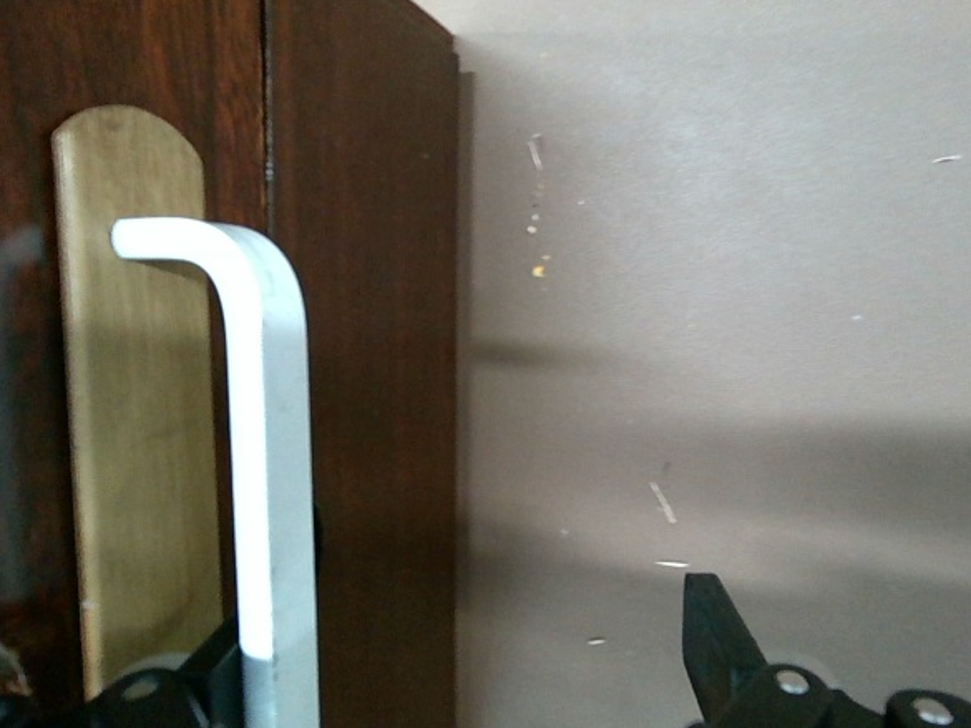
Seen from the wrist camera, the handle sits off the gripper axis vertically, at 7 centimetres up.
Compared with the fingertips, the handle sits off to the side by 4 centimetres to the left.
